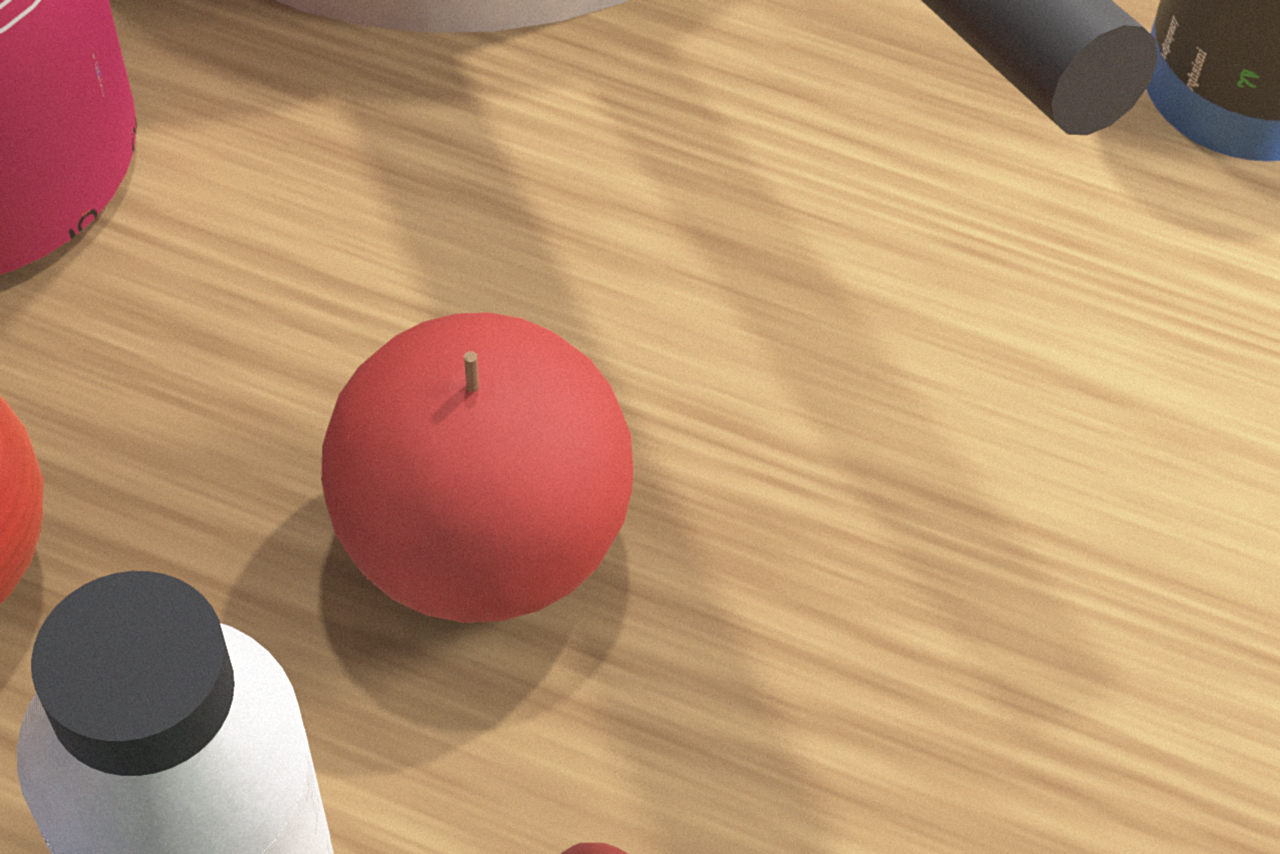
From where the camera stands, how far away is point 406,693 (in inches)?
17.89

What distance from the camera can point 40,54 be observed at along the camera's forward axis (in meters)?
0.47

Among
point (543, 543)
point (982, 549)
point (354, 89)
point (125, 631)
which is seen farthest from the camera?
point (354, 89)

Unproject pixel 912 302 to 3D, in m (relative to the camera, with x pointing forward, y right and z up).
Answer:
(0.513, 0.064, 0.029)

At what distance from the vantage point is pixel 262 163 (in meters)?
0.53

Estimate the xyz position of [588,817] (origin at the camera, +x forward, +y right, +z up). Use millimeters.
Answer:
(440, -10, -78)

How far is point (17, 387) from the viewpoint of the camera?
0.49m

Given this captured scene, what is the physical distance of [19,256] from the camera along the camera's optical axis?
0.50 meters

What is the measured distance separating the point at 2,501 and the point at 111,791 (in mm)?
99

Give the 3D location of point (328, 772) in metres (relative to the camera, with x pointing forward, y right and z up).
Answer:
(0.444, -0.063, -0.070)

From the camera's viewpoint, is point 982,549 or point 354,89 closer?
point 982,549

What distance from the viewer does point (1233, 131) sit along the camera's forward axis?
53.3cm

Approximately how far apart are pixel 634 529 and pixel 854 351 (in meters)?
0.07

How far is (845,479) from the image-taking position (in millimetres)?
486

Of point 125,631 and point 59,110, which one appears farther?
point 59,110

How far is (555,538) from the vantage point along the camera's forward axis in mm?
427

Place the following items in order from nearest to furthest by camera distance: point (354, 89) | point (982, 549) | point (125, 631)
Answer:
1. point (125, 631)
2. point (982, 549)
3. point (354, 89)

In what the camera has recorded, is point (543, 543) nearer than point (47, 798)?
No

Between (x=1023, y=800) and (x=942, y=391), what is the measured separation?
0.10m

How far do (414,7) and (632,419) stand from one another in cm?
13.0

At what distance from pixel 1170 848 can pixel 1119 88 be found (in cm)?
15.9

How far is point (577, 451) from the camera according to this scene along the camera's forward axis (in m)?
0.43

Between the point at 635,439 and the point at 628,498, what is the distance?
0.144ft
